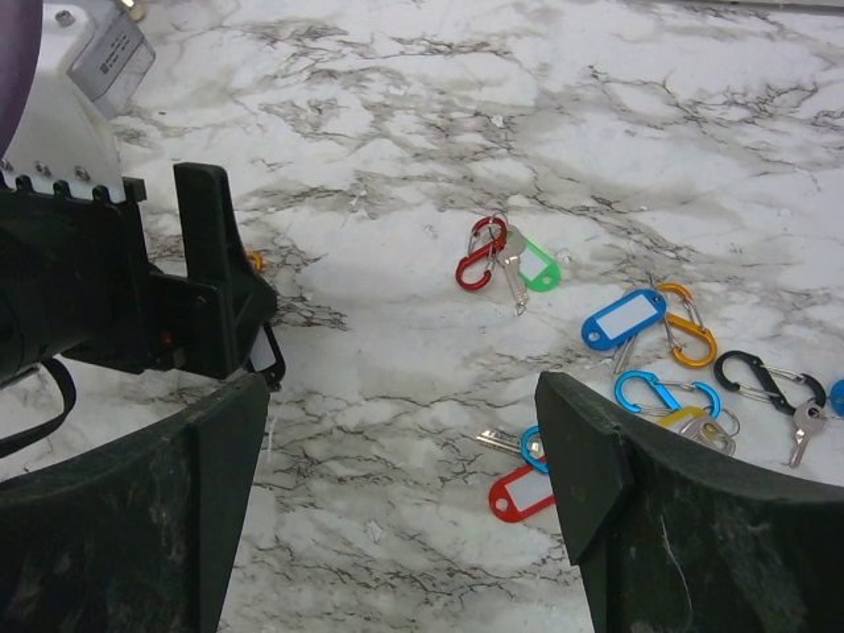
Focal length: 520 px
Would a block dropped immediately to the image-right of the orange carabiner at (693, 326) crowd the space between the orange carabiner at (693, 326) and the red carabiner at (488, 251)? no
If you scanned the image starting at its right edge, which would you reach last, the red carabiner at (488, 251) or the orange carabiner at (693, 326)? the red carabiner
Is the gripper's horizontal pixel coordinate larger or smaller than the key tag at (640, 309)'s, when x is measured from the left edge of the camera image? smaller
